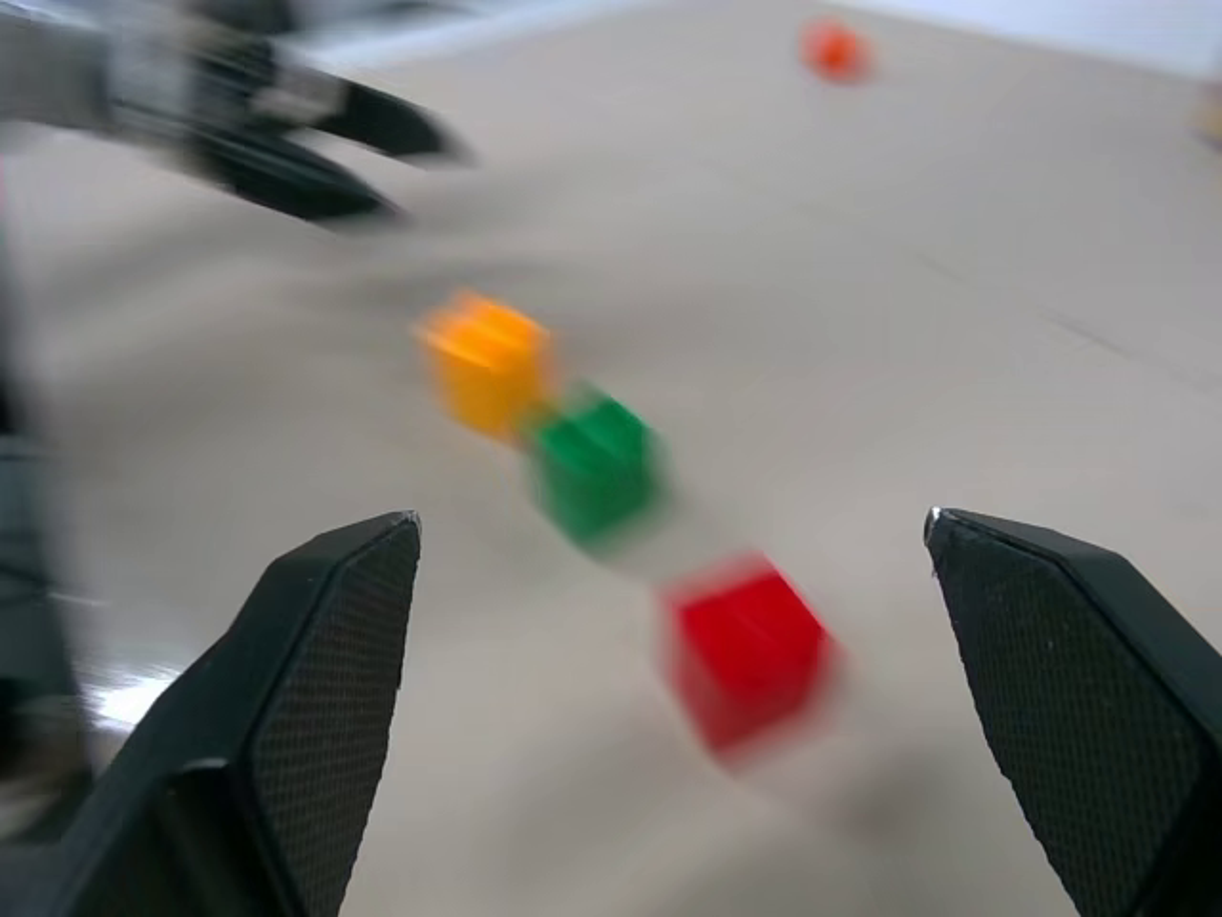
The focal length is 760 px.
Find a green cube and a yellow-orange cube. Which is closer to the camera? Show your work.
Green cube: at (592, 449), depth ≈ 23.3 cm
Yellow-orange cube: at (485, 348), depth ≈ 27.6 cm
Depths: 23.3 < 27.6
Closer to the camera: green cube
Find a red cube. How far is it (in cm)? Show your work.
Pixel: (749, 644)
Edges: (711, 581), (780, 719)
Span in the image = √((780 − 711)² + (719 − 581)²) = 154 px
Physical span ≈ 3.7 cm
Distance = focal length × physical span ÷ span in the image = 760 × 3.7 ÷ 154 = 18.3 cm
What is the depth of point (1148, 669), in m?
0.062
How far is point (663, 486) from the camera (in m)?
0.269
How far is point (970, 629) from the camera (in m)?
0.091
